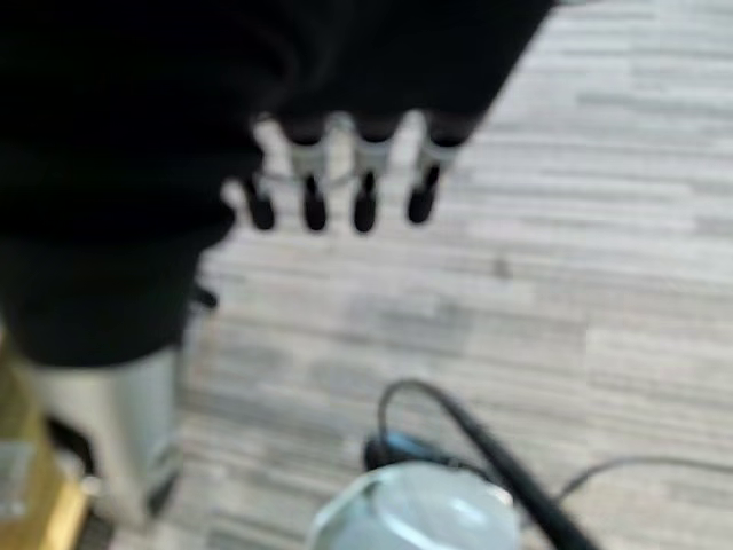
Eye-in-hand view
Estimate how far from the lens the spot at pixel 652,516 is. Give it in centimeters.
Around 43.8 cm.
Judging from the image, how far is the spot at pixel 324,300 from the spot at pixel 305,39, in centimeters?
Around 55.2 cm.
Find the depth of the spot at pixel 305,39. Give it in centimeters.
Around 6.3 cm.
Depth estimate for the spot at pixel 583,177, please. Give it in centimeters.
Around 62.2 cm.
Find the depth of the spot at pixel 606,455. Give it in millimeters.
Around 469 mm.
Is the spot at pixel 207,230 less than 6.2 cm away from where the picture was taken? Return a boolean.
False
